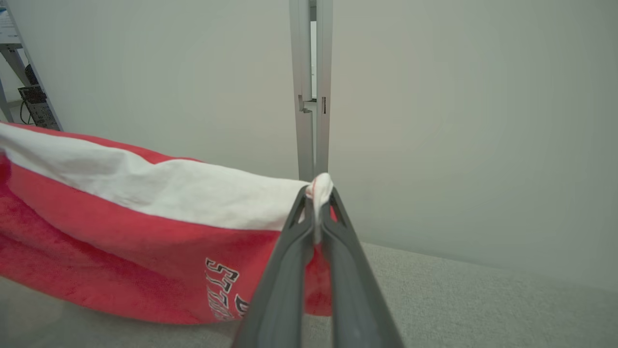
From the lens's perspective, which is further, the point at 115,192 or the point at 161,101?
the point at 161,101

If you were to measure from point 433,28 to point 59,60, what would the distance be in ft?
3.476

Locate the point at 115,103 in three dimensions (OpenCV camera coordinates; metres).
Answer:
(-0.592, -0.213, 0.716)

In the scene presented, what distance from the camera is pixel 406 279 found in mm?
267

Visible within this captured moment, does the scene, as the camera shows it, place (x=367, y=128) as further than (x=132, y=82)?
No

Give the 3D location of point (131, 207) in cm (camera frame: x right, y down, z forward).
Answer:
(-11.3, 2.3, 15.0)

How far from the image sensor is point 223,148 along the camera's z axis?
25.74 inches

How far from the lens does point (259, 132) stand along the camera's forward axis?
1.949ft

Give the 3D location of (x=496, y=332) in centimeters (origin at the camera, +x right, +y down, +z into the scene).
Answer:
(17.3, 14.7, 20.9)

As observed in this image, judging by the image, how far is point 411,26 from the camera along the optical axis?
0.402 m

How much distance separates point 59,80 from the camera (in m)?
0.756

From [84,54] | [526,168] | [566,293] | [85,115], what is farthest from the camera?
[85,115]

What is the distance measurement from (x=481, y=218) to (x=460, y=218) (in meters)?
0.039

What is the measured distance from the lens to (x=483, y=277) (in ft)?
0.893

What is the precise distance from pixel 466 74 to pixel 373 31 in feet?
0.588

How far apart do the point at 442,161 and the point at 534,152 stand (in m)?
0.153

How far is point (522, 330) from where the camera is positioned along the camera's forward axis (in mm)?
210

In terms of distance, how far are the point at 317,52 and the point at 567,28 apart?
1.314 feet

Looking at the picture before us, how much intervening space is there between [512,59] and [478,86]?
6.1 centimetres

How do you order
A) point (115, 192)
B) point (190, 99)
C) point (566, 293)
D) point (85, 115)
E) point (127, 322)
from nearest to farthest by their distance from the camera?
1. point (115, 192)
2. point (127, 322)
3. point (566, 293)
4. point (190, 99)
5. point (85, 115)

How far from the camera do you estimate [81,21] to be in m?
0.620

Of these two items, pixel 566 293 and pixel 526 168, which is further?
pixel 526 168

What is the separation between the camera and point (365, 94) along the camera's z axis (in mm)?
476
